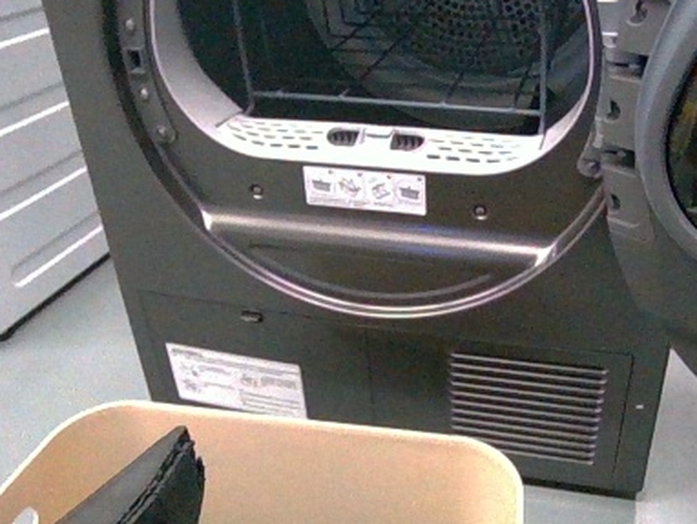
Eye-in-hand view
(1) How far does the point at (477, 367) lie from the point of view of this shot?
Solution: 71.0 centimetres
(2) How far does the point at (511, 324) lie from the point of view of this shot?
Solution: 67.3 centimetres
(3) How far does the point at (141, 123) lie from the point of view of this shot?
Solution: 71.5 centimetres
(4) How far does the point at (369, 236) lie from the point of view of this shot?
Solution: 68.7 centimetres
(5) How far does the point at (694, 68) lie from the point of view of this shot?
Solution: 41.2 centimetres
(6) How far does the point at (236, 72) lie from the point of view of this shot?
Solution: 73.2 centimetres
